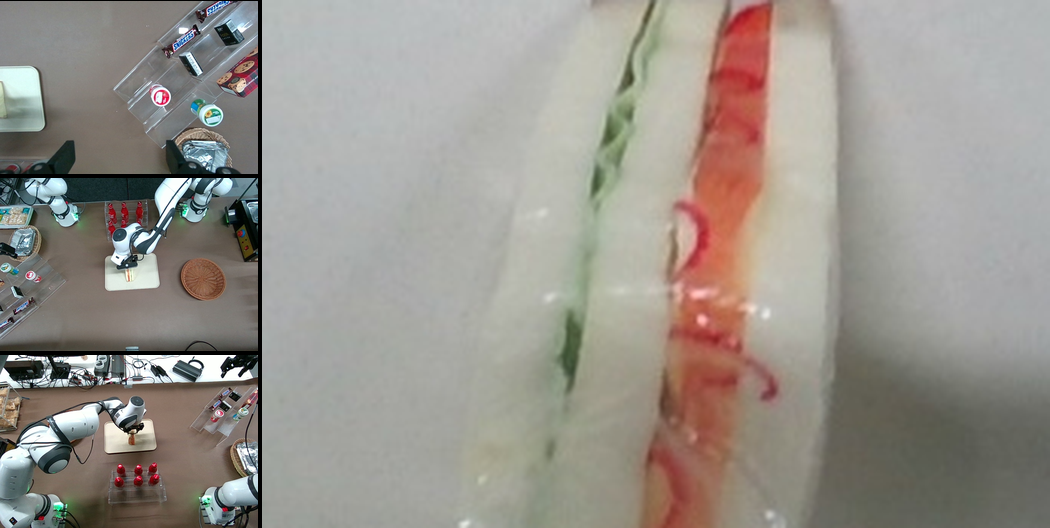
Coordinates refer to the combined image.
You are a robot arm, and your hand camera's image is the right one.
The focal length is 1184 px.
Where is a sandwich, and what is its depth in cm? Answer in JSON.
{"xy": [659, 419], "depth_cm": 15.7}
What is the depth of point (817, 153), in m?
0.183
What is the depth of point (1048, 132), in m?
0.227
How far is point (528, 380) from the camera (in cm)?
16.3
